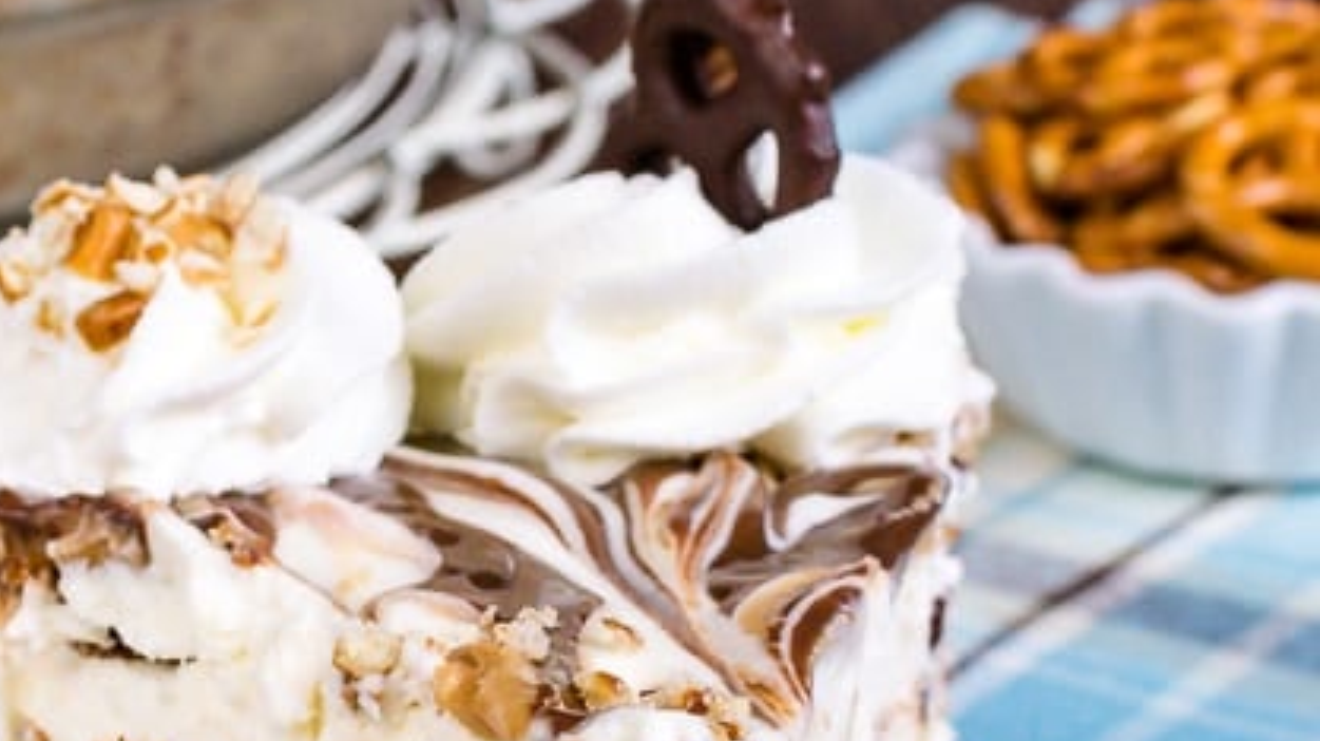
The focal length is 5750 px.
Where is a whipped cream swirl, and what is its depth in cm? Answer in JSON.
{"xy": [691, 324], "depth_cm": 57.9}
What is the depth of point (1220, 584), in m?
0.718
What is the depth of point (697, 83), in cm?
60.0
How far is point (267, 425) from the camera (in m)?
0.558
